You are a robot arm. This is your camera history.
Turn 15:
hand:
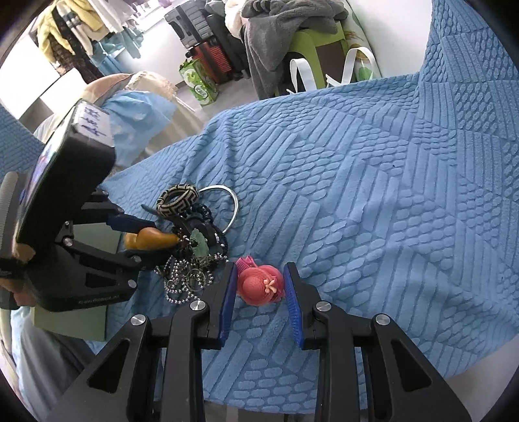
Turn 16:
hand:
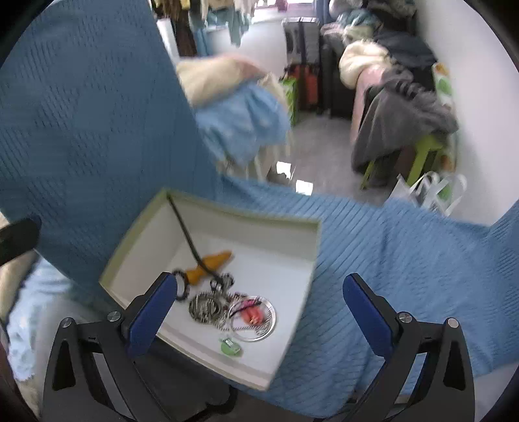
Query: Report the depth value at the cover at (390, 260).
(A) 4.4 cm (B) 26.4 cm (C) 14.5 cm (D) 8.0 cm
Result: (B) 26.4 cm
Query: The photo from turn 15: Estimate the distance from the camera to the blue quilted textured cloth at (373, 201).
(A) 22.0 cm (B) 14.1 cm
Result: (B) 14.1 cm
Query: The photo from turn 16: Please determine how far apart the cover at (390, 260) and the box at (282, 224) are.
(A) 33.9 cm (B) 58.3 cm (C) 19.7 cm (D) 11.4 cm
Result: (C) 19.7 cm
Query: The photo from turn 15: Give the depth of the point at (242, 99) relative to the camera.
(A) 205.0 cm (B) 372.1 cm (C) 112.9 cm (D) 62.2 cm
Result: (C) 112.9 cm
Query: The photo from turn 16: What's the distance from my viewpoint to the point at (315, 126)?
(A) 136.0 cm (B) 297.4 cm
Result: (A) 136.0 cm
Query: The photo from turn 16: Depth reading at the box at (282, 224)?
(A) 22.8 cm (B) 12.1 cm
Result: (A) 22.8 cm
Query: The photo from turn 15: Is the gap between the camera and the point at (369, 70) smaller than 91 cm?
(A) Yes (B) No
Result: (A) Yes
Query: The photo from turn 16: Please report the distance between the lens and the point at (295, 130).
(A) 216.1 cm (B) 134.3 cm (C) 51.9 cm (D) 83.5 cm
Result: (B) 134.3 cm
